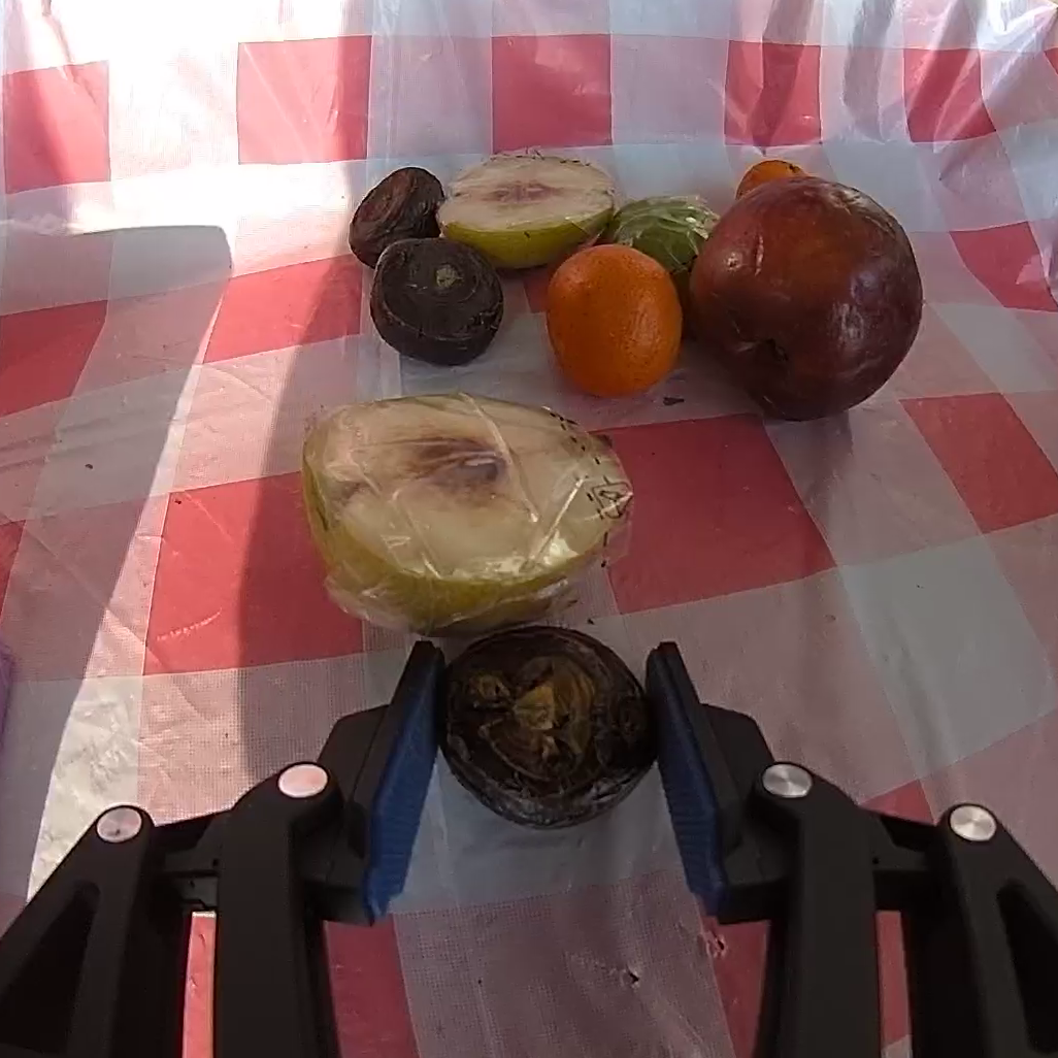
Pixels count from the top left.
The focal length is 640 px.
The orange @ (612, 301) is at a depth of fifteen centimetres.
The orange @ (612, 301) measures three centimetres across.
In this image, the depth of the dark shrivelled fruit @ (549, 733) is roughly ten centimetres.
